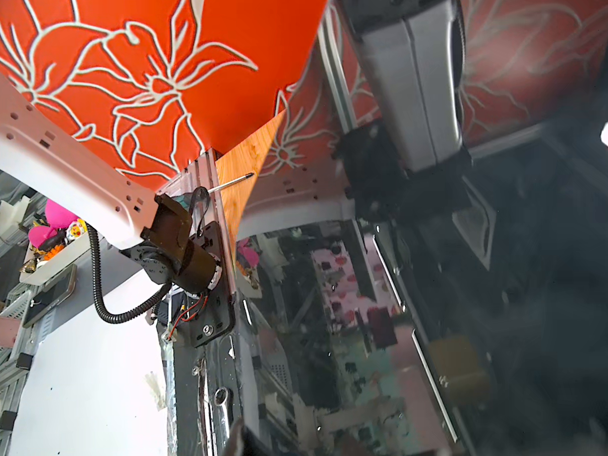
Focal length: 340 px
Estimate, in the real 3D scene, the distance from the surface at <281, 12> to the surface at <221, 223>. 360 mm.
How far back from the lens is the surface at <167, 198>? 414 mm.
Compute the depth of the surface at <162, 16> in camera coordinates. 549 mm.
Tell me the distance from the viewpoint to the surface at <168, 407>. 421 mm.
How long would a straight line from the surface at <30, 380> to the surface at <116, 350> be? 251 mm.
